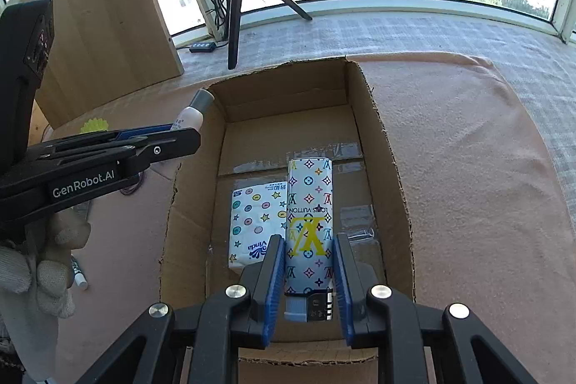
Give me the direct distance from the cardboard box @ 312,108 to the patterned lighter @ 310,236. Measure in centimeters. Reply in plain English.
Estimated: 21 centimeters.
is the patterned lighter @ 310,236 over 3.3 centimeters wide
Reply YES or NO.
NO
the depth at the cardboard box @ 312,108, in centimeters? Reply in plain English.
It's roughly 29 centimeters from the lens.
